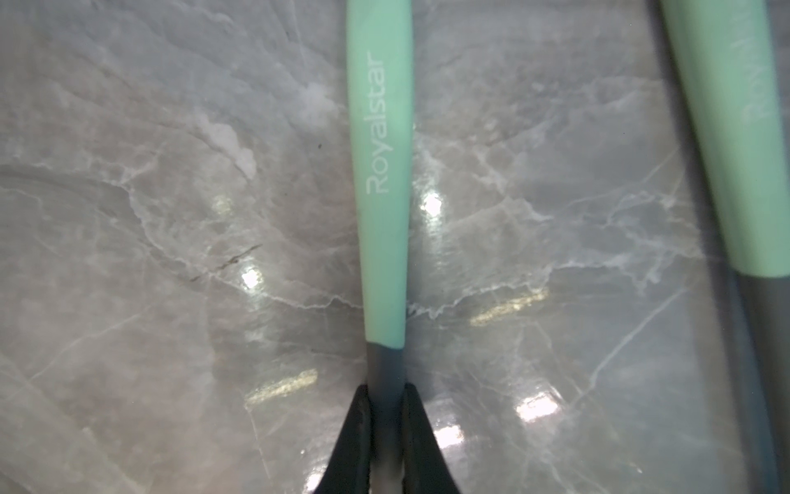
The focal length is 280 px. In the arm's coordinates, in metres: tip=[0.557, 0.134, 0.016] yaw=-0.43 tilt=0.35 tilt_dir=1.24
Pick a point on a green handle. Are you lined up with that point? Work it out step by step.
Green handle: at (379, 42)
Spot straight below the gripper: (388, 399)
Offset right in the image ≈ -0.002 m
Offset up in the image ≈ 0.099 m
Image right, in the arm's axes = (cos(yaw), sin(yaw)) = (cos(-0.43), sin(-0.43)) = (0.909, -0.417)
Image up, in the arm's axes = (-sin(yaw), cos(yaw)) = (0.417, 0.909)
Move = offset right × image right + offset up × image up = -0.002 × (0.909, -0.417) + 0.099 × (0.417, 0.909) = (0.039, 0.091) m
Goal = tip + move = (0.557, 0.134) + (0.039, 0.091) = (0.596, 0.225) m
Distance to move = √(0.039² + 0.091²) = 0.099 m
Lined up (within 0.02 m)? 0.099 ≥ 0.02, so no
